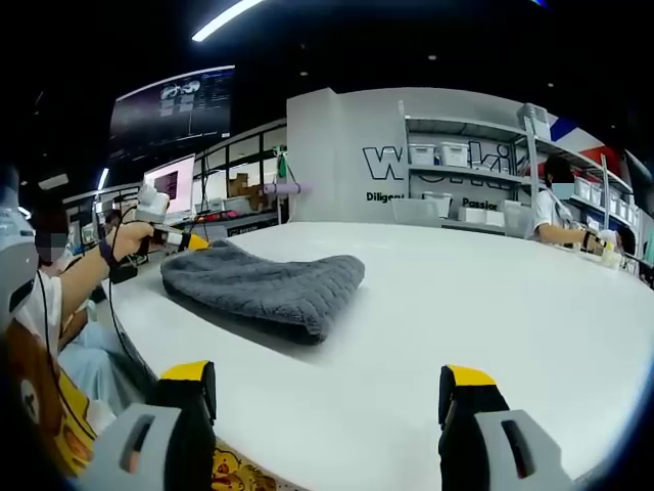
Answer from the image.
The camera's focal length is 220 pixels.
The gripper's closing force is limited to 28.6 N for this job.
Which sits further from the lens, the spot at (505, 195) or the point at (491, 307)? The spot at (505, 195).
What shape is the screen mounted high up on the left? Roughly rectangular
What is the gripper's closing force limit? 28.6 N
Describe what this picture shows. A wide-angle view of a workspace shows a folded grey cloth on a white table between two gripper jaws, with people at the sides and metal shelves of containers in the background.
Estimate the distance between the camera and the spot at (478, 390). Roughly is fine. Spell it out. Six centimetres.
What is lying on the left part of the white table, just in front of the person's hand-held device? It is a folded dark grey cloth that looks like a towel.
